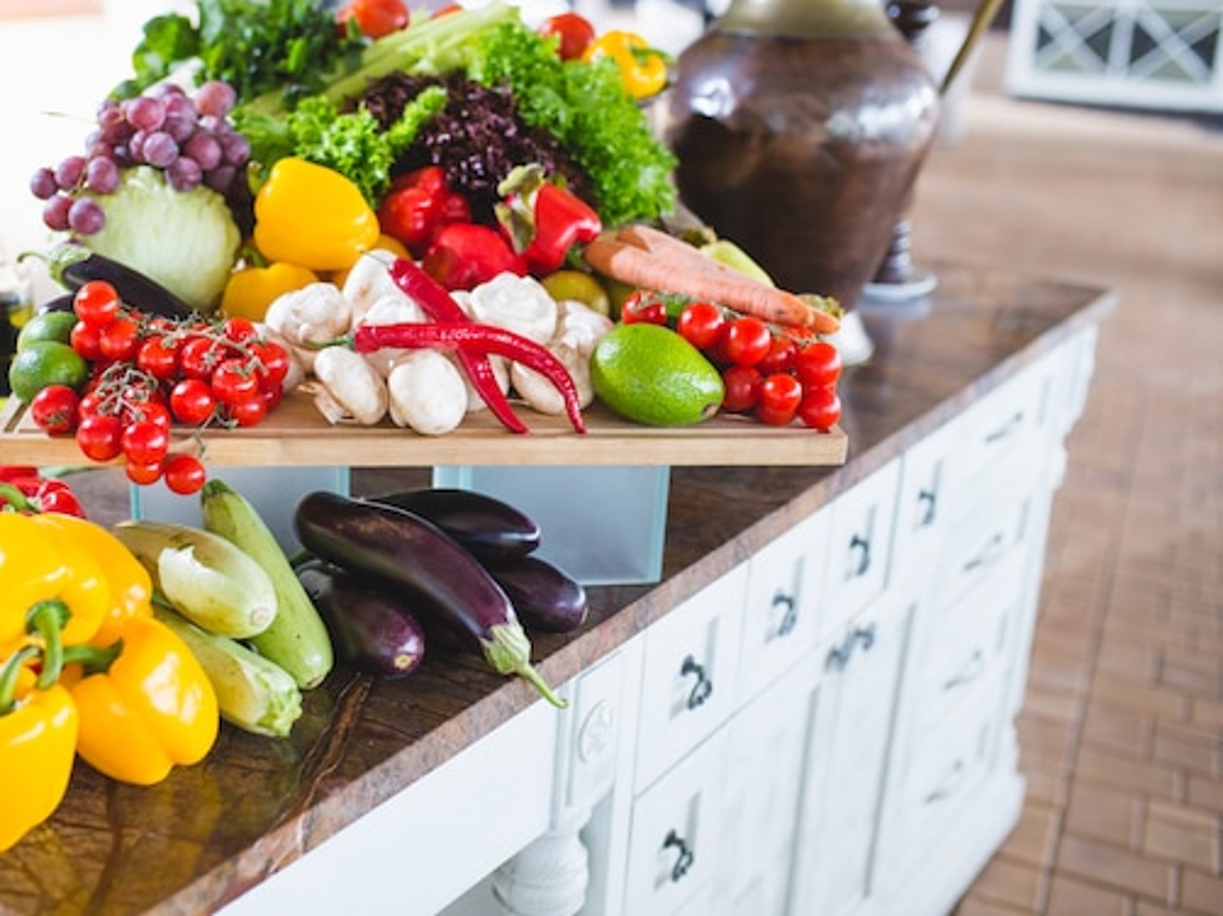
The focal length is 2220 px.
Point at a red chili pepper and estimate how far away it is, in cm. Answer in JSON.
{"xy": [476, 344], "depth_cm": 146.7}
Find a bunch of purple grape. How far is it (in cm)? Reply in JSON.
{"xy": [152, 144], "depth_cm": 170.1}
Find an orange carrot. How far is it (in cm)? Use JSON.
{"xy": [697, 276], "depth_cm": 165.7}
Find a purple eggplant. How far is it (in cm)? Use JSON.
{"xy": [420, 573], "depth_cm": 140.4}
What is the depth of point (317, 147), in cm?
177.9
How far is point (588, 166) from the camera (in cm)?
185.1
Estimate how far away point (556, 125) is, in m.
1.842
